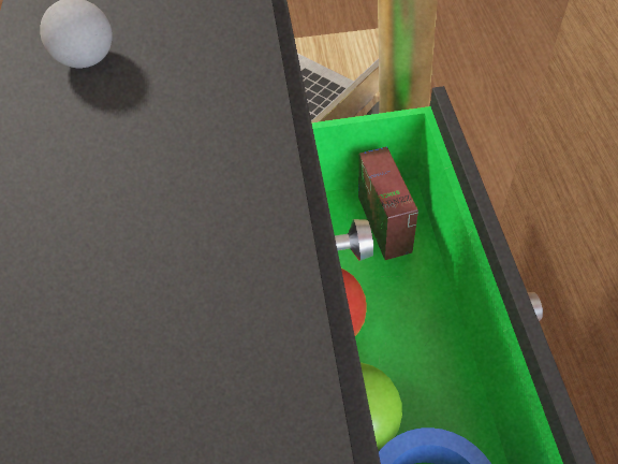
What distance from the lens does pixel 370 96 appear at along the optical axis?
0.953 metres

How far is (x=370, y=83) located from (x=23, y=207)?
22.48 inches

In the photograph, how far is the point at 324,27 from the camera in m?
2.338

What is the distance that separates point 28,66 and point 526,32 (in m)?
2.175

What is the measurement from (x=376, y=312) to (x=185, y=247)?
1.048 feet

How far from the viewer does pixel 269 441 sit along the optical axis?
0.268 m

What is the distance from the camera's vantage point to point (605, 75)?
3.356 ft

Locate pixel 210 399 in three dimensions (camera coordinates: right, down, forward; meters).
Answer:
(-0.043, 0.072, 0.280)

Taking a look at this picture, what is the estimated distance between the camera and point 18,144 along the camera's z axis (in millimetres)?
374

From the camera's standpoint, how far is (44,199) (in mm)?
349

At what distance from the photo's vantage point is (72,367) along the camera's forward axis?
0.292m

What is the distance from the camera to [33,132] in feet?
1.244

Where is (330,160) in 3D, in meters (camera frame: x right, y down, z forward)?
(0.023, -0.075, 0.657)

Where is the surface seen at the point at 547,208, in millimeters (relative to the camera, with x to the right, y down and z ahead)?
(508, -49, 1338)

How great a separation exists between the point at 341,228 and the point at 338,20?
6.123 ft

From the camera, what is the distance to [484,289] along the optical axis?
514 millimetres

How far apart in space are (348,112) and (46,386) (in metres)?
0.657
